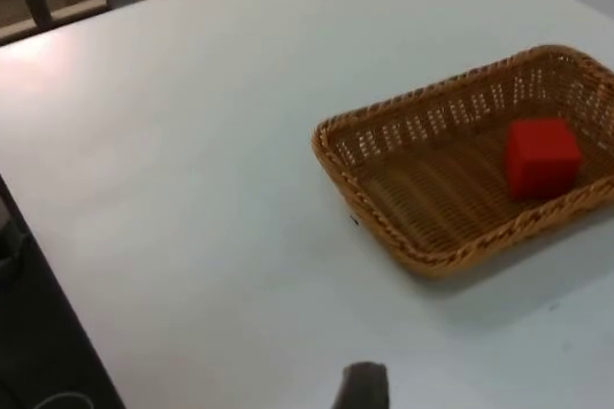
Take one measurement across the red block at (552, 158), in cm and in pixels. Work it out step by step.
Real span ≈ 6.2 cm
Edges: (506, 158), (581, 158)
Apparent span = 581 - 506 = 75 px
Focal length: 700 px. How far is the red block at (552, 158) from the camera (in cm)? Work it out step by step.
Distance = focal length * real span / apparent span = 700 * 6.2 / 75 = 57.9 cm
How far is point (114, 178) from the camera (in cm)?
66.5
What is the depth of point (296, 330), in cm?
54.0
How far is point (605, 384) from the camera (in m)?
0.505
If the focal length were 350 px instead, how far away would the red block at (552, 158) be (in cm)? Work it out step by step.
Distance = focal length * real span / apparent span = 350 * 6.2 / 75 = 28.9 cm
